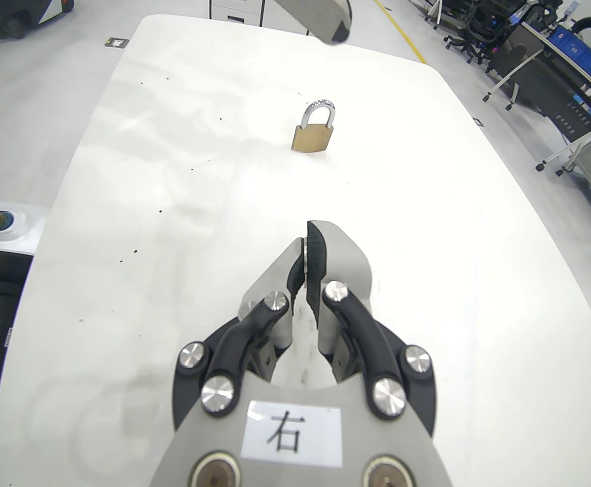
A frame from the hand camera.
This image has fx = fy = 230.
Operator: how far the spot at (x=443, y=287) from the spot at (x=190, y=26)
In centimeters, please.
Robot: I get 56.0 cm.
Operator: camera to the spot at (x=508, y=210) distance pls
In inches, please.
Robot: Close to 12.2 in.
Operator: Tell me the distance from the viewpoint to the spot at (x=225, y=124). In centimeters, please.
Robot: About 27.0 cm from the camera.
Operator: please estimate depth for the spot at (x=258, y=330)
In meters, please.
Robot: The depth is 0.076 m.
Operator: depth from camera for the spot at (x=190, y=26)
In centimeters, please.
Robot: Roughly 37.0 cm from the viewpoint.
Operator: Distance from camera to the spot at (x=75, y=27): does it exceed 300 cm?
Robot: no
